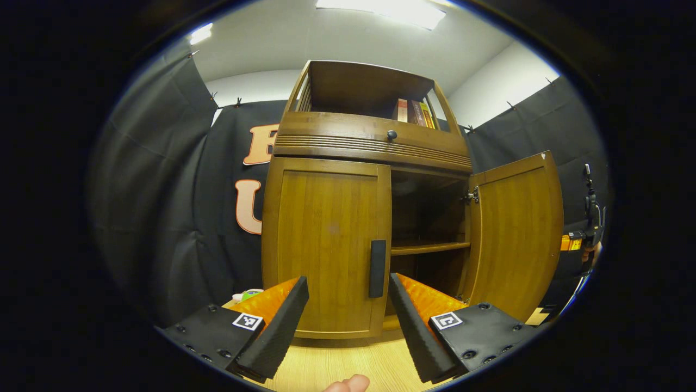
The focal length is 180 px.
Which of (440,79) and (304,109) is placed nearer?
(304,109)

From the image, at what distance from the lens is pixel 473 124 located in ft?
3.931

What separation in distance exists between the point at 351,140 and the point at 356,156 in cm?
5.0

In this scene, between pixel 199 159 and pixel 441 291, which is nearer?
pixel 441 291

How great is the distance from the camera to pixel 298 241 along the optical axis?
1.069ft

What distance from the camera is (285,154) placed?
35.6 cm

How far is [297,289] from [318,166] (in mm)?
292

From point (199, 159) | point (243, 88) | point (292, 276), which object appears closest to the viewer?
point (292, 276)

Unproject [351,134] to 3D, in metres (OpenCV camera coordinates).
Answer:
(0.013, -0.175, 0.393)

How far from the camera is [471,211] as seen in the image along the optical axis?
15.89 inches

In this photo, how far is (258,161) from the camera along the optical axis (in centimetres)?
84.2

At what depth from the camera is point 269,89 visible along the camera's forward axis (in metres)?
1.203

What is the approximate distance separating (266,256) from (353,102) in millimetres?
865

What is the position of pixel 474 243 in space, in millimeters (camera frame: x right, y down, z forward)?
(352, 138, 370)

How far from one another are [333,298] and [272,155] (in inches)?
14.82

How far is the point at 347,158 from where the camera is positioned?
0.382 meters

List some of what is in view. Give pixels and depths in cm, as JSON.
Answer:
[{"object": "wooden shoe cabinet", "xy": [369, 138], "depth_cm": 39.7}, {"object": "shelf", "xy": [430, 247], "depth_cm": 37.0}, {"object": "dark handle", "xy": [377, 261], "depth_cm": 30.8}, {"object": "drawer knob", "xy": [391, 133], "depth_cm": 38.6}]

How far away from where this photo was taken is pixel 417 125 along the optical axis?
43.0 centimetres
